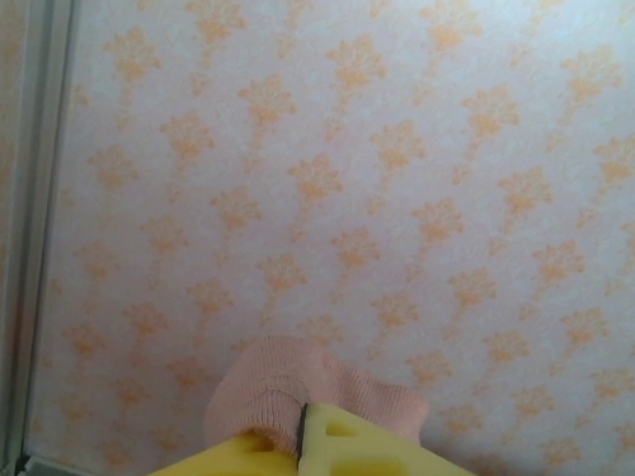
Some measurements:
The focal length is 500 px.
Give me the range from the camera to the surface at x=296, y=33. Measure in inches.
~19.0 inches.

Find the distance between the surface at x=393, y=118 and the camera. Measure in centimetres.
~51.1 centimetres.

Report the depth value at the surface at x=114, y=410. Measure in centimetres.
~67.9 centimetres.

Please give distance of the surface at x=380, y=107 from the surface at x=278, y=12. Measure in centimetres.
~13.4 centimetres.

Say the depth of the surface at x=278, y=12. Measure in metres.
~0.475 metres.

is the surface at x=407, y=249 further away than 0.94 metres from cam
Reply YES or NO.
NO.

